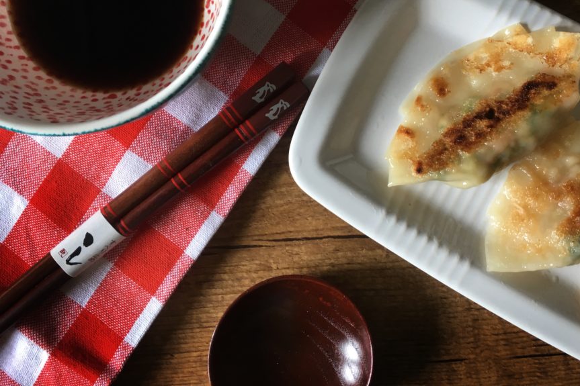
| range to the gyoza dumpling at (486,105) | 32.8 cm |
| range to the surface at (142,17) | 29.5 cm |
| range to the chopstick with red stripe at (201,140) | 32.5 cm |
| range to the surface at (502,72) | 33.0 cm |
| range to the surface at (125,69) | 29.3 cm |
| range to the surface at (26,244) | 34.1 cm |
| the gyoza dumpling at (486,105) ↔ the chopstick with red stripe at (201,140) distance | 11.6 cm |
